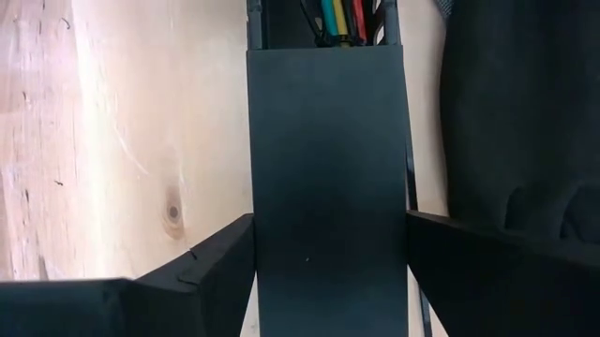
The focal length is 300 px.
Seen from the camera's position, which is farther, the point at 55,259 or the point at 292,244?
the point at 55,259

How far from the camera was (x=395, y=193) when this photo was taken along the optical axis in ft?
0.297

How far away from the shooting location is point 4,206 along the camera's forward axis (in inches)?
5.53

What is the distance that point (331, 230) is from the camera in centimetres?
9.1

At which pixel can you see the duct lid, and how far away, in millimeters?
[326, 178], 90 millimeters

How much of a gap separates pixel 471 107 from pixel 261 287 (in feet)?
0.367

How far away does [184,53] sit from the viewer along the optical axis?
14.2cm

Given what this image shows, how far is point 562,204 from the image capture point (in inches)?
4.90

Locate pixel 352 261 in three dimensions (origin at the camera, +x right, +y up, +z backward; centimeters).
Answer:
(1.6, -2.7, -9.1)

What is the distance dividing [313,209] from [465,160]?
0.080 meters

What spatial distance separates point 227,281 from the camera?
2.68 inches

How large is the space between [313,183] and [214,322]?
46 mm

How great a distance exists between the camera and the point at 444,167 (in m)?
0.141

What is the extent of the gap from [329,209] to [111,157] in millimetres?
111

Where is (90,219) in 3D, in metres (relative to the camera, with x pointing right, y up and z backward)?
(-0.099, -0.022, -0.141)

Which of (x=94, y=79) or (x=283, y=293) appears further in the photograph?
(x=94, y=79)

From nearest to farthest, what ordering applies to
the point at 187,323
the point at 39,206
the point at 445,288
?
1. the point at 187,323
2. the point at 445,288
3. the point at 39,206

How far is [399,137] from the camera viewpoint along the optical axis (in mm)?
91
